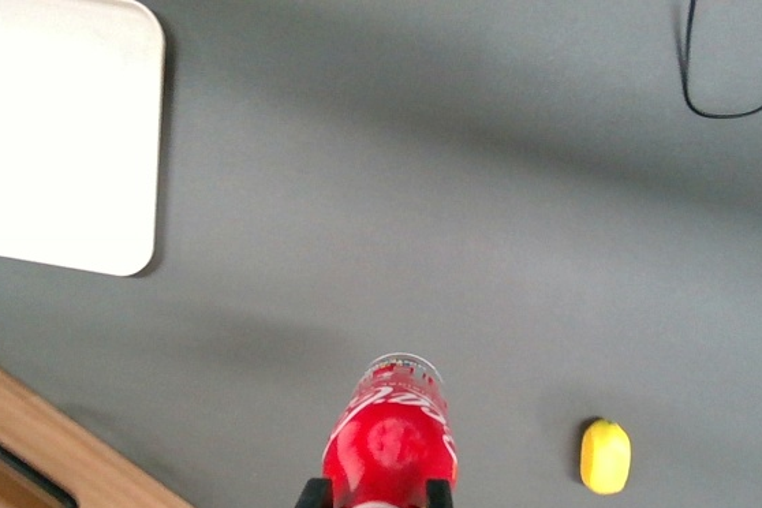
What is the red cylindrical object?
A soda can.

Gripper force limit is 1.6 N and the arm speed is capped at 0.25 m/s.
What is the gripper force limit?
1.6 N

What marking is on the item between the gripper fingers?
It has white flowing script lettering on a red background.

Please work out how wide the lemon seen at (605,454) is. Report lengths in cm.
5.5 cm

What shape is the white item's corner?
The white item's corners are rounded.

